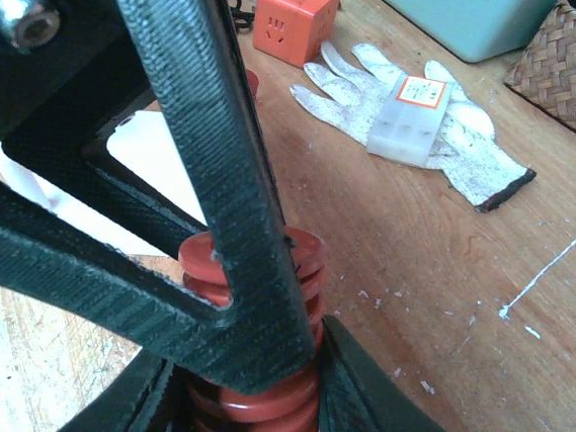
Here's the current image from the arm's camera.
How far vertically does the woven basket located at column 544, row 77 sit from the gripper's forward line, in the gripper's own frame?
up 0.012m
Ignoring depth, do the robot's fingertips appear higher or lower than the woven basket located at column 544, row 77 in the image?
lower
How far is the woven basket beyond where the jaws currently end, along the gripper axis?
0.303m
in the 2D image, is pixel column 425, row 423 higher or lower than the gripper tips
lower
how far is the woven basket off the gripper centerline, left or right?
right 0.262m
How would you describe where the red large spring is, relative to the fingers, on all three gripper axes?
right 0.005m; down 0.002m; back 0.020m
